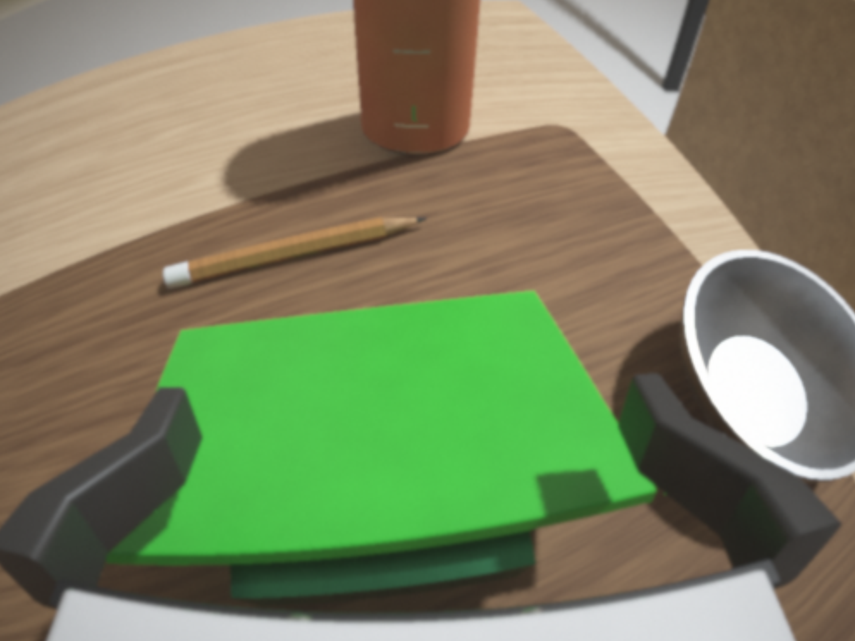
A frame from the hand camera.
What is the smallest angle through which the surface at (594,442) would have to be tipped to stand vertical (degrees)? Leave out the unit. 68
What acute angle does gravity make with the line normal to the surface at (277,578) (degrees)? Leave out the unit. 0
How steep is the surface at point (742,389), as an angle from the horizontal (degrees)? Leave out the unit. 0
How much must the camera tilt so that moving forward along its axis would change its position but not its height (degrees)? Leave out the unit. 55
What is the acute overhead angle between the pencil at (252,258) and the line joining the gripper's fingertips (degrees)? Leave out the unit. 15
